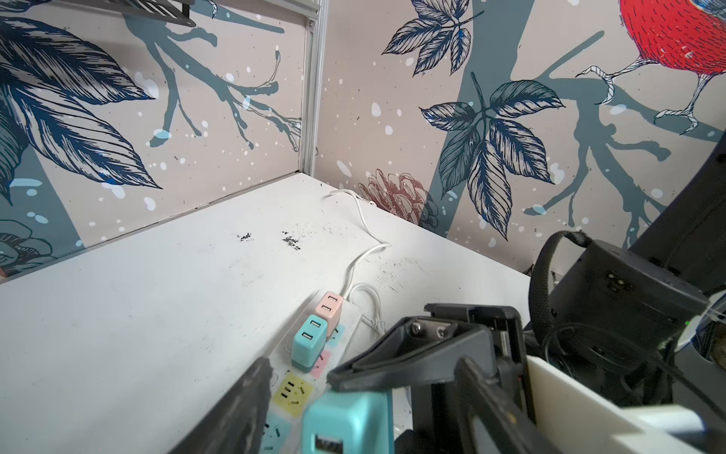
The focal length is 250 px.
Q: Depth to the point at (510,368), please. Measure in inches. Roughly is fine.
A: 5 inches
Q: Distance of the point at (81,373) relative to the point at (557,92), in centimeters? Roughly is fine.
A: 82 centimeters
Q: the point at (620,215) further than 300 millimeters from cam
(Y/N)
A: Y
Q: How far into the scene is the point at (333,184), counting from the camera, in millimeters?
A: 872 millimeters
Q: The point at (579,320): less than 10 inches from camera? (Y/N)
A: Y
